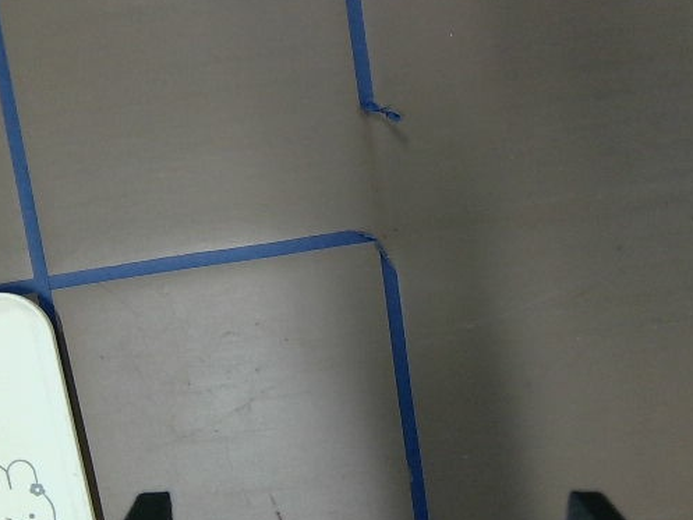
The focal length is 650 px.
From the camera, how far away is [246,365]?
453 millimetres

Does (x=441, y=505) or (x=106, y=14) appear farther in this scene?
(x=441, y=505)

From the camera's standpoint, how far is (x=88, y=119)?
43.3 centimetres

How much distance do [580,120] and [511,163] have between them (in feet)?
0.178

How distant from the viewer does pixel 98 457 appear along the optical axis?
0.455 metres

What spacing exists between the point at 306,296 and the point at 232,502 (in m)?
0.160

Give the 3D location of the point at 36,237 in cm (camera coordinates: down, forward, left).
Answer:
(-1.5, 44.0, 21.4)

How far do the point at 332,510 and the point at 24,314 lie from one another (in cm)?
25.9

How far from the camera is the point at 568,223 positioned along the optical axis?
1.476 feet

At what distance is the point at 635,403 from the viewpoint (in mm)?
464

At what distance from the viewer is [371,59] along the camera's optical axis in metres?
0.435

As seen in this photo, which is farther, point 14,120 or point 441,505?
point 441,505

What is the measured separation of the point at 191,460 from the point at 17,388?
0.436 ft

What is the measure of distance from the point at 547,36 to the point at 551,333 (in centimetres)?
20.1

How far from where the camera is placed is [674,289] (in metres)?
0.457

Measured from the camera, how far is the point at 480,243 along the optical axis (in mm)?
449

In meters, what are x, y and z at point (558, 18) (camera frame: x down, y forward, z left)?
(-0.160, 0.437, -0.140)

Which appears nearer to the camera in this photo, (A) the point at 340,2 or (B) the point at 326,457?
(A) the point at 340,2

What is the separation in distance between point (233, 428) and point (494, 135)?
0.273 m

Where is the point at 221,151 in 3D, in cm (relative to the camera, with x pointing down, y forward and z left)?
(-7.4, 43.8, 8.5)

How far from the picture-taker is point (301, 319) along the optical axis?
45.1cm
